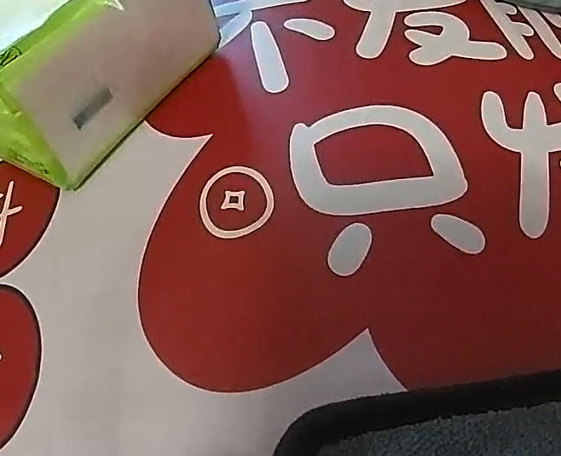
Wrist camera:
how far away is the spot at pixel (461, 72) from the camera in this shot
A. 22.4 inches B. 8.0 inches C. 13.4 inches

B

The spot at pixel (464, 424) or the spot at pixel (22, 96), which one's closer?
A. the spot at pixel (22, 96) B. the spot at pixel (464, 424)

B

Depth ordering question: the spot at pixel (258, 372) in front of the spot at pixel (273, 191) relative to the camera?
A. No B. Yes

B

